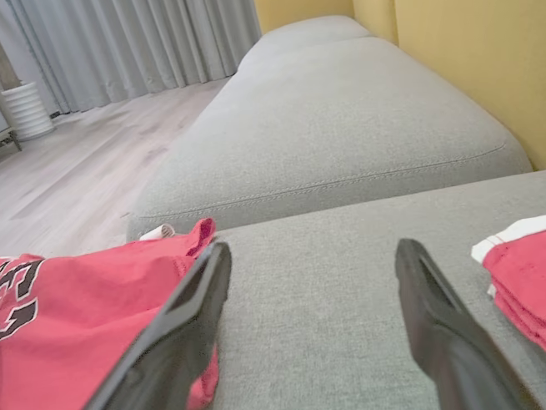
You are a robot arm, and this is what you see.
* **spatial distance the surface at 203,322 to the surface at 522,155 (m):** 0.533
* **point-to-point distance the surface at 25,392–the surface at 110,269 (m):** 0.089
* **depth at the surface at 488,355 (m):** 0.067
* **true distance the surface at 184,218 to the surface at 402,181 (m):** 0.279
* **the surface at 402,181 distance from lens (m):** 0.490
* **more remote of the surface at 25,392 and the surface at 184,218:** surface at 184,218
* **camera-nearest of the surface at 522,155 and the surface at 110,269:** surface at 110,269
